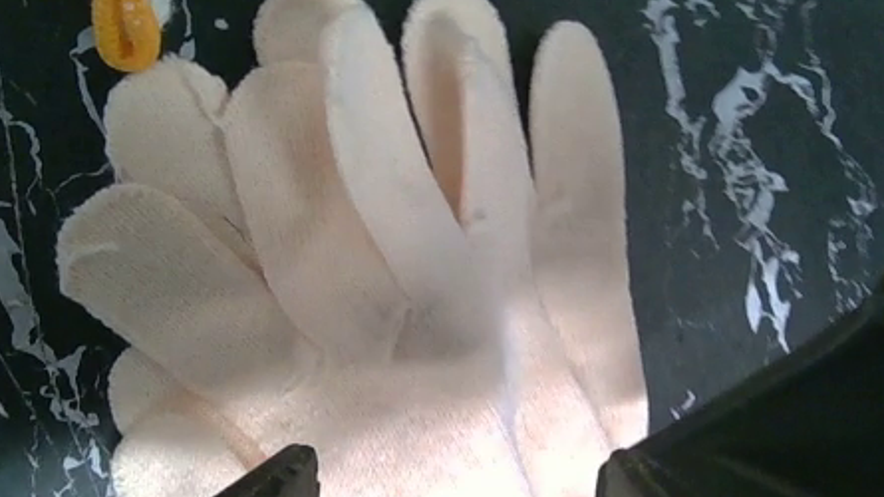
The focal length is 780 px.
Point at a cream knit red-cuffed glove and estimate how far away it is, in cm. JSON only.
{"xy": [422, 380], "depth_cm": 18.4}
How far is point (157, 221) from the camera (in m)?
0.170
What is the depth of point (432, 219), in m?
0.184
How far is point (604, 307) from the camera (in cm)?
22.6
